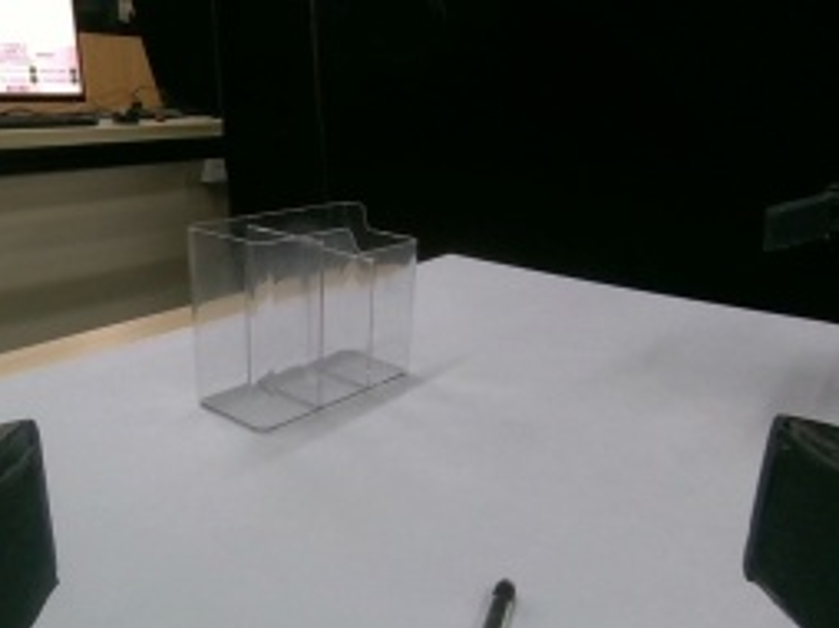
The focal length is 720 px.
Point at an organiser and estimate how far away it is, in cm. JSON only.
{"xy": [298, 272], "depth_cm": 35.9}
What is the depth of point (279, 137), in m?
1.389
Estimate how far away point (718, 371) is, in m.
0.470
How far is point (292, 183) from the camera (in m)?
1.409
